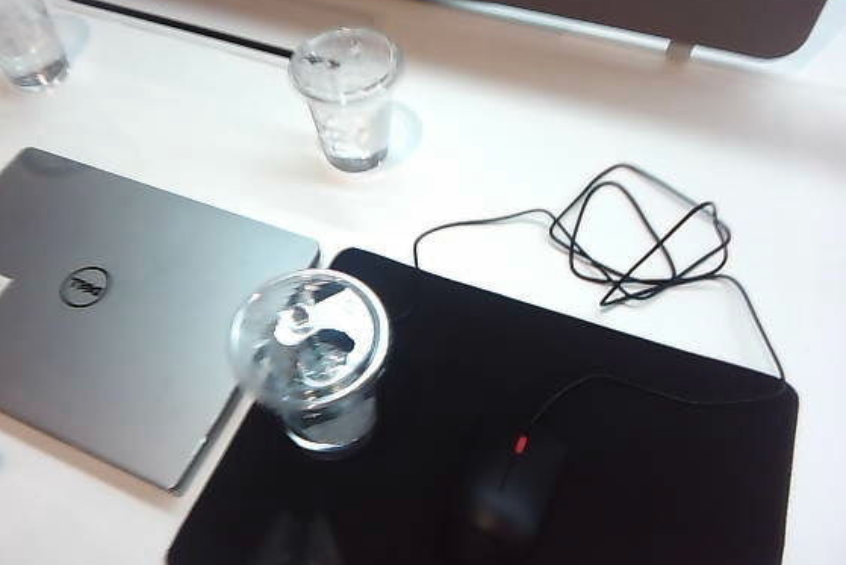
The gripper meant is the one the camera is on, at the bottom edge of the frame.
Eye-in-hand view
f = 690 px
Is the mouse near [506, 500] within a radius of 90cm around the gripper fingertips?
yep
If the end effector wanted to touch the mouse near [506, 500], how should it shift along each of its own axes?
right 8.9cm, down 26.4cm and forward 23.6cm
